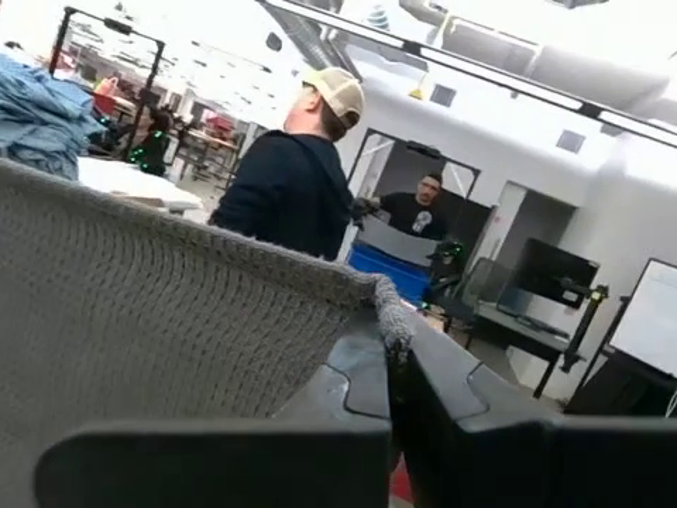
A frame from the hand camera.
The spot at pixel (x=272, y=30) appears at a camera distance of 504 centimeters.
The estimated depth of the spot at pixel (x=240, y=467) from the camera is 3 centimeters.
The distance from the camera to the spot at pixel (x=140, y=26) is 456 centimeters.
